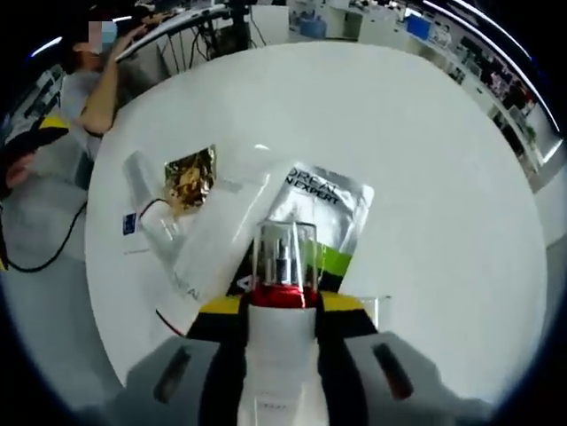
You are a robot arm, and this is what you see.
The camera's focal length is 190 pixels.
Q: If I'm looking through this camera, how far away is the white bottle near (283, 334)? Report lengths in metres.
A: 0.078m
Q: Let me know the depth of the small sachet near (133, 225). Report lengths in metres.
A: 0.145m
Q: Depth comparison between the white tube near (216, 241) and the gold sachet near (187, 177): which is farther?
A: the gold sachet
